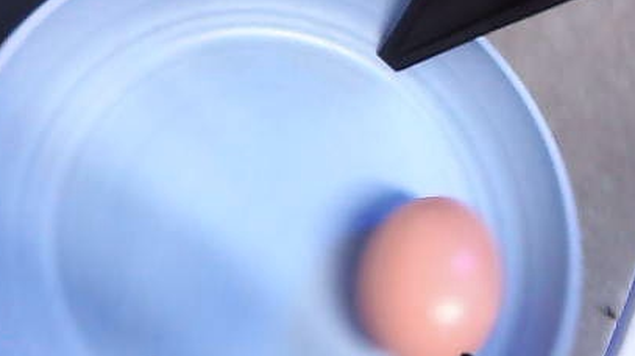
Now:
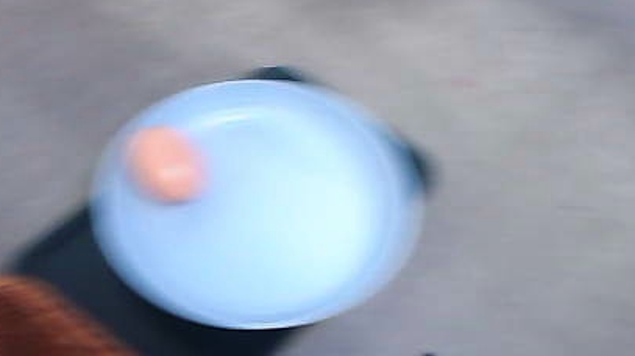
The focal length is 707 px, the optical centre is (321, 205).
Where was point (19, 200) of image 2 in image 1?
out of view
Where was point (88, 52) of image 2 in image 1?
out of view
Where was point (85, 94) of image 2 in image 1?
out of view
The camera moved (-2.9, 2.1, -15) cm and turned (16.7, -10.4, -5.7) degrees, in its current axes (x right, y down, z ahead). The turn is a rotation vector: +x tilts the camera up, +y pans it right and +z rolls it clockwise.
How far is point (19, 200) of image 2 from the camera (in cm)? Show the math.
Match in image 1: out of view, so can't triangulate
Estimated depth ≈ 49.3 cm
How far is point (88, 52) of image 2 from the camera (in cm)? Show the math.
Match in image 1: out of view, so can't triangulate
Estimated depth ≈ 57.9 cm
